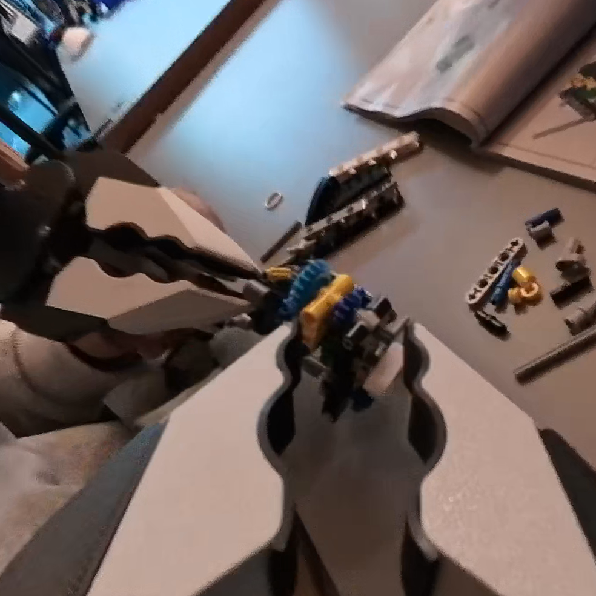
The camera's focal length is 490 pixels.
Work out how far the point at x=241, y=166 is from the camera's viewpoint. (Unit: mm)

The point at x=241, y=166 lies at roughly 493 mm from the camera.

Say the depth of the point at x=341, y=143. (Unit: mm)

In this image, the depth of the point at x=341, y=143 is roughly 395 mm.

What depth does the camera see the point at x=189, y=26 at, in mm?

The estimated depth of the point at x=189, y=26 from the camera is 855 mm.

